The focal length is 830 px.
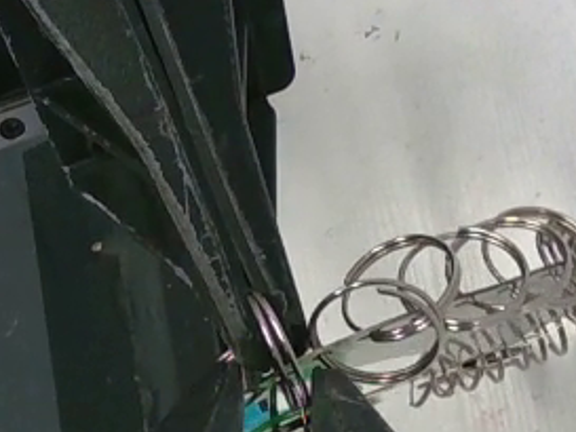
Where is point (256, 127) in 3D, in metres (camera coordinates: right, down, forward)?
(-0.007, -0.020, 0.197)

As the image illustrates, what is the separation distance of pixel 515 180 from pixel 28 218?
1.113 ft

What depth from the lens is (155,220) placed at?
17.6cm

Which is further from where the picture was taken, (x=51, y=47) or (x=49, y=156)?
(x=49, y=156)

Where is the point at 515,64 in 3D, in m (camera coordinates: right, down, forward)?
(0.115, -0.076, 0.426)

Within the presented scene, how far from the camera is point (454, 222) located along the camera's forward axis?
0.429 m

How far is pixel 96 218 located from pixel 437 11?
0.830 ft

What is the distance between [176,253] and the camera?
6.60 inches

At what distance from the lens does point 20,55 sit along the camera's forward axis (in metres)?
0.174

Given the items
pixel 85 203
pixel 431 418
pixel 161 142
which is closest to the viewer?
pixel 161 142

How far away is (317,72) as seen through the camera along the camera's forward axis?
0.484 m

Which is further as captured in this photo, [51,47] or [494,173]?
[494,173]

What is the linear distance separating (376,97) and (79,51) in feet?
1.099

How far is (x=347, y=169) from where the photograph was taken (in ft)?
1.525

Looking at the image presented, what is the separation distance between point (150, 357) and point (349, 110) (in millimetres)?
194

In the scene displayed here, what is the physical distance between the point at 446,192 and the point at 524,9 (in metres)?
0.100

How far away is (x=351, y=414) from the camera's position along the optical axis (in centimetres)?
11.4

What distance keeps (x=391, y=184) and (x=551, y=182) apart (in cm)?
8.5

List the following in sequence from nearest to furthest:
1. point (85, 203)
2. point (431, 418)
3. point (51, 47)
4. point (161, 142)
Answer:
point (161, 142), point (51, 47), point (431, 418), point (85, 203)

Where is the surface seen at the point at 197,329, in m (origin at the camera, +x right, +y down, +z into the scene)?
(-0.055, 0.069, 0.499)

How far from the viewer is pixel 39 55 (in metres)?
0.175

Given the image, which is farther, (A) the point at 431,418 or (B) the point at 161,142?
(A) the point at 431,418

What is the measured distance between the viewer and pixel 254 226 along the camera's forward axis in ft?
0.475
